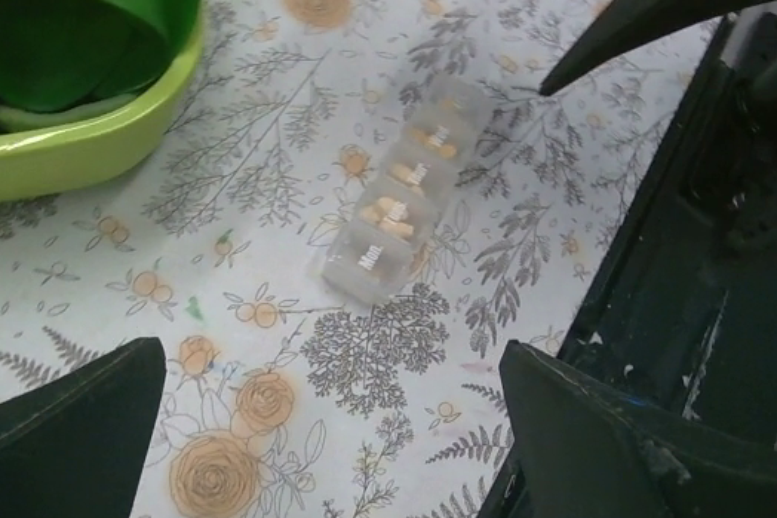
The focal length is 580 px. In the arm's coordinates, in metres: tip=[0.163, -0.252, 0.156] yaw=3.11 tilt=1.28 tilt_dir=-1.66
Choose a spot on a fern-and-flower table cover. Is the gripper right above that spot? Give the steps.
Fern-and-flower table cover: pixel (331, 441)
Going straight down, the gripper lands at: (277, 432)
Gap right in the picture ≈ 0.026 m
Gap up in the picture ≈ -0.003 m
Picture right, in the arm's axes = (cos(yaw), sin(yaw)) = (cos(3.11), sin(3.11)) = (-1.000, 0.032)
Picture up, in the arm's axes = (-sin(yaw), cos(yaw)) = (-0.032, -1.000)
Move = gap right · picture right + gap up · picture up = 0.026 · (-1.000, 0.032) + (-0.003) · (-0.032, -1.000) = (-0.026, 0.004) m
Target = tip + move = (0.163, -0.252) + (-0.026, 0.004) = (0.137, -0.248) m
Distance to move = √((-0.026)² + 0.004²) = 0.026 m
Lined up (within 0.02 m)? 0.026 ≥ 0.02, so no
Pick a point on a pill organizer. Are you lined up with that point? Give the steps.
Pill organizer: pixel (401, 205)
Going straight down, the gripper lands at: (277, 432)
Gap right in the picture ≈ 0.063 m
Gap up in the picture ≈ 0.126 m
Picture right, in the arm's axes = (cos(yaw), sin(yaw)) = (cos(3.11), sin(3.11)) = (-1.000, 0.032)
Picture up, in the arm's axes = (-sin(yaw), cos(yaw)) = (-0.032, -1.000)
Move = gap right · picture right + gap up · picture up = 0.063 · (-1.000, 0.032) + 0.126 · (-0.032, -1.000) = (-0.067, -0.124) m
Target = tip + move = (0.163, -0.252) + (-0.067, -0.124) = (0.096, -0.376) m
Distance to move = √((-0.067)² + (-0.124)²) = 0.141 m
Lined up (within 0.02 m)? 0.141 ≥ 0.02, so no
